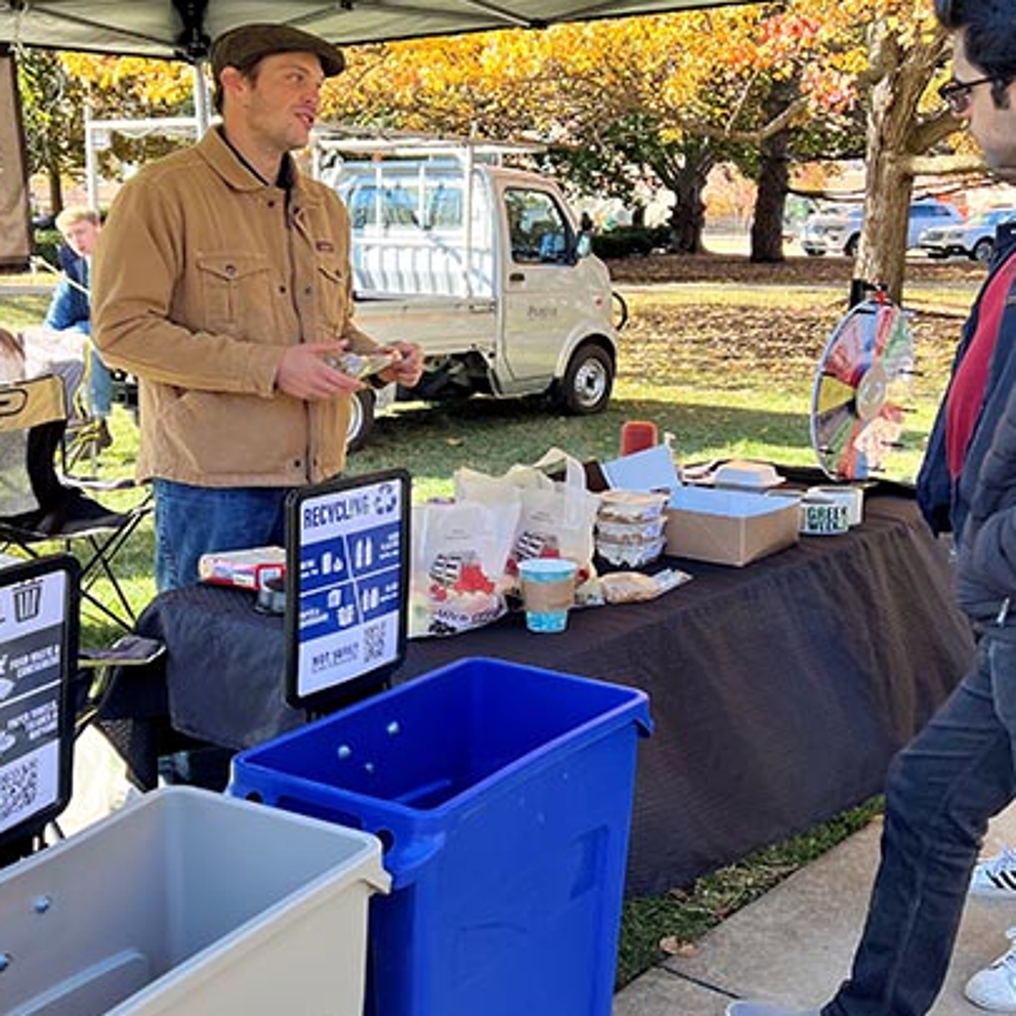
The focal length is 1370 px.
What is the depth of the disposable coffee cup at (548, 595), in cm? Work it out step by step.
Edges: (548, 557), (548, 634)
Real size ≈ 14.3 cm
Size in pixels = 634 - 557 = 77 px
Depth = focal length · real size / size in pixels = 1370 · 14.3 / 77 = 254.4 cm
